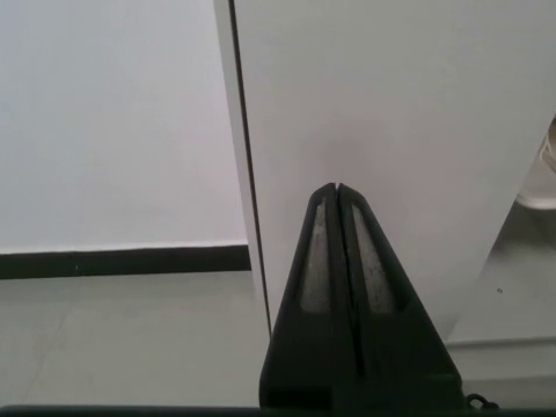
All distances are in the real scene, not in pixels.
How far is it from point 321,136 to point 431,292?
0.219 m

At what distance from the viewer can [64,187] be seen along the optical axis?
58.4 centimetres

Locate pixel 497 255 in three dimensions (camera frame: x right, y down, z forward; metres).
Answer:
(0.322, 0.069, 0.532)

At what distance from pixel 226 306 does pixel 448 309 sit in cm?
36.9

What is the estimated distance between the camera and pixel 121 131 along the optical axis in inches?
20.47

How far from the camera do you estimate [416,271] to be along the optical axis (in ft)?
1.122

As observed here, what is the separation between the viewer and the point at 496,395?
0.511 m

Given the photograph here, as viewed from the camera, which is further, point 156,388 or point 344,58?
point 156,388

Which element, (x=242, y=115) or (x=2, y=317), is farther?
(x=2, y=317)

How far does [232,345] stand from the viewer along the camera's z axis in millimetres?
590

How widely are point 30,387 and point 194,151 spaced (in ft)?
1.369

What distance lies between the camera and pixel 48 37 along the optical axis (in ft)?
1.461

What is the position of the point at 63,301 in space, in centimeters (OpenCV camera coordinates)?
(-36.3, 15.9, 66.8)

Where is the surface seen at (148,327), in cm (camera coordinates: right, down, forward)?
(-20.6, 19.0, 62.2)

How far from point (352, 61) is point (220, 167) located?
0.367 meters

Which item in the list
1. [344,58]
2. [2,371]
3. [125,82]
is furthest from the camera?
[2,371]

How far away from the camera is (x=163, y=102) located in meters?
0.492

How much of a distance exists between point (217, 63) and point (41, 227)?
1.347ft

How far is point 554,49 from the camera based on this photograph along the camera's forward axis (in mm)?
210

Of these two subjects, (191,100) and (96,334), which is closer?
(191,100)

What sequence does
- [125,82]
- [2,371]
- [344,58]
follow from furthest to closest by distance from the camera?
[2,371] > [125,82] > [344,58]

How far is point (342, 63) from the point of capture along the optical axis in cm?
21.2

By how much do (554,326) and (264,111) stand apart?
46.6 cm
